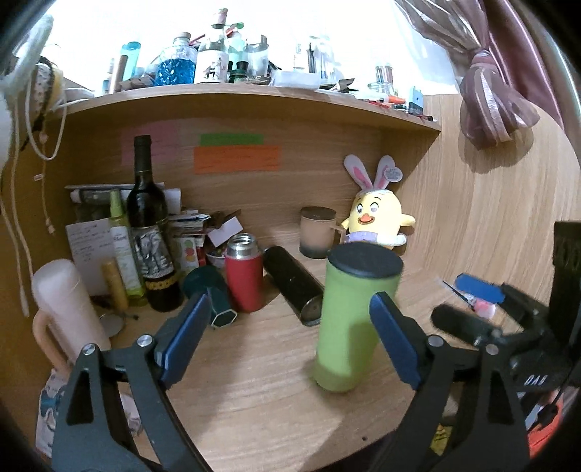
To drag a cursor across this photo from the red flask to the wine bottle seen at (148, 224), which way would you move the mouse, left or right? -> left
Does the wine bottle seen at (148, 224) fail to be farther from the camera than the yellow plush chick? -> yes
If a laser pointer's dot moved from the tall green cup to the red flask on a screen displaying this picture, would it travel right or left? -> left
If someone said the yellow plush chick is nearer the camera than the wine bottle seen at (148, 224), would they be wrong or right? -> wrong
If someone wrongly assumed the tall green cup and the black cylinder seen at (294, 286) were equally far from the camera, would they underestimate or overestimate how big the tall green cup is compared with the black cylinder seen at (294, 286)? -> overestimate
To shift a digital zoom from framing the wine bottle seen at (148, 224) to framing the yellow plush chick, which horizontal direction must the view pan in the image, right or left? -> right
